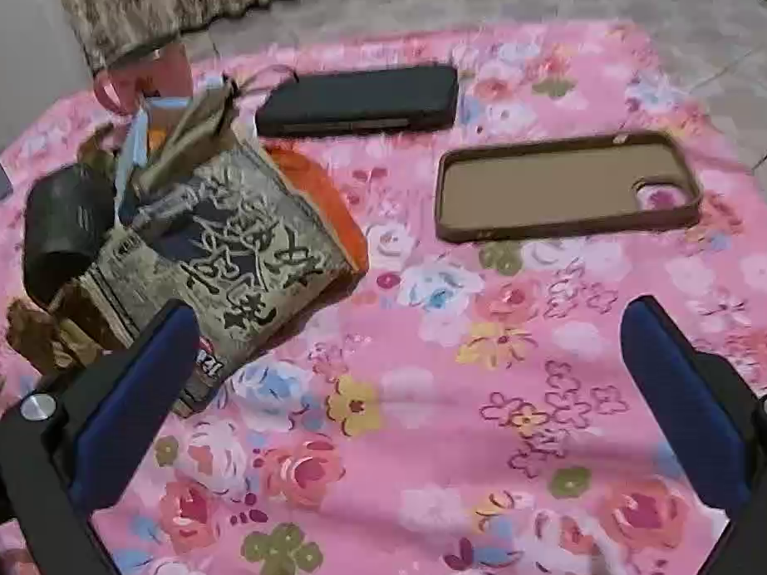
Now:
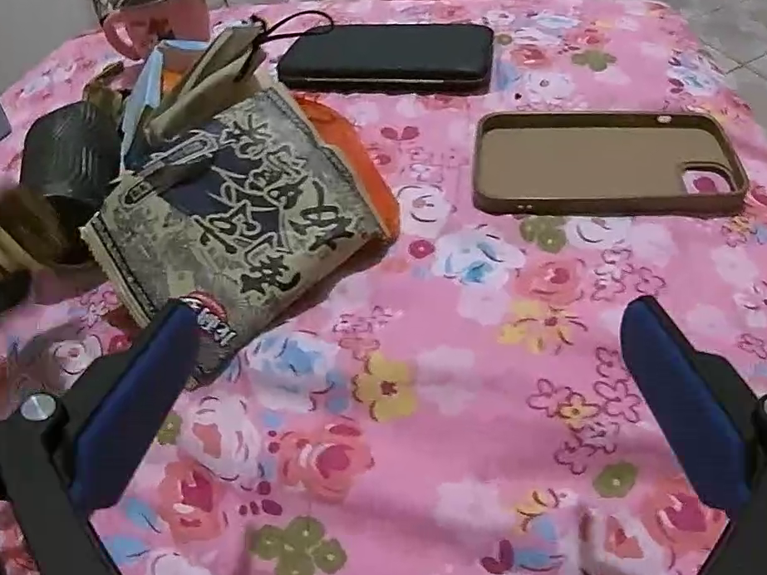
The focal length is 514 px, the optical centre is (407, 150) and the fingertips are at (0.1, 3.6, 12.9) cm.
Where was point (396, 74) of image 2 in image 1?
[366, 117]
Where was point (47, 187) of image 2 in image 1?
[49, 243]
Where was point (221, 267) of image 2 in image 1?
[206, 307]
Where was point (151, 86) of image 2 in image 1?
[138, 144]
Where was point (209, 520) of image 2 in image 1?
[204, 530]
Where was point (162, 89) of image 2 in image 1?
[148, 147]
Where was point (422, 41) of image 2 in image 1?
[389, 85]
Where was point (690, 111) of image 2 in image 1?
[646, 129]
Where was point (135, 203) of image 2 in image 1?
[127, 253]
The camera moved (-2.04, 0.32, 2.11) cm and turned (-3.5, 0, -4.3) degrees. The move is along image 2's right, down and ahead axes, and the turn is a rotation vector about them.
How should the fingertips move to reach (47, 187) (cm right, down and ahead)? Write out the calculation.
In image 1: (49, 243)
Lens distortion: too large to triangulate
Depth ≈ 20.7 cm
Right of the camera ≈ -17.7 cm
Down from the camera ≈ 1.8 cm
Offset = (right, down, depth) − fingertips = (-17.7, 1.8, 20.7) − (0.1, 3.6, 12.9) = (-17.8, -1.8, 7.8) cm
Would closing now pinch that exact spot? no
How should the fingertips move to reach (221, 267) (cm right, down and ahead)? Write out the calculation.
In image 1: (206, 307)
Lens distortion: too large to triangulate
Depth ≈ 19.6 cm
Right of the camera ≈ -7.6 cm
Down from the camera ≈ 4.8 cm
Offset = (right, down, depth) − fingertips = (-7.6, 4.8, 19.6) − (0.1, 3.6, 12.9) = (-7.7, 1.2, 6.7) cm
Would closing now pinch that exact spot? no
